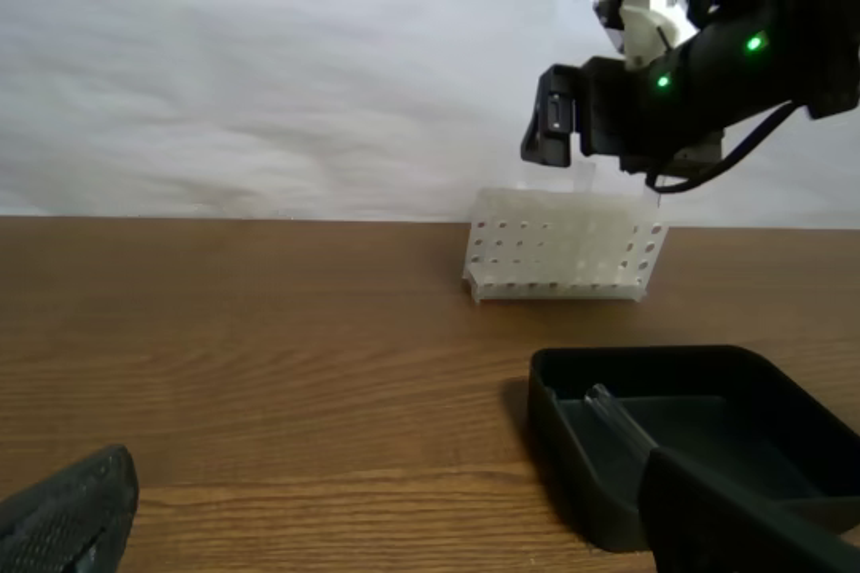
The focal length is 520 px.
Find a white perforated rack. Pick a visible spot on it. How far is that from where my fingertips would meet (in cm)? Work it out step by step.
Where the fingertips would meet: at (386, 478), depth ~ 9.7 cm
White perforated rack: at (562, 245), depth ~ 48.0 cm
Forward = object depth - fingertip depth = 48.0 - 9.7 = 38.3 cm
Right of the fingertips ~ 16.5 cm
Down from the fingertips ~ -7.6 cm
Straight-line distance = sqrt(forward**2 + right**2 + down**2) = sqrt(38.3**2 + 16.5**2 + (-7.6)**2) = 42.4 cm
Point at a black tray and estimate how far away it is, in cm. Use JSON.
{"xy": [707, 397], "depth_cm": 39.1}
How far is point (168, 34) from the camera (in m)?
0.51
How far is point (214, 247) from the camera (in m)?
0.55
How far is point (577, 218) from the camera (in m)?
0.47
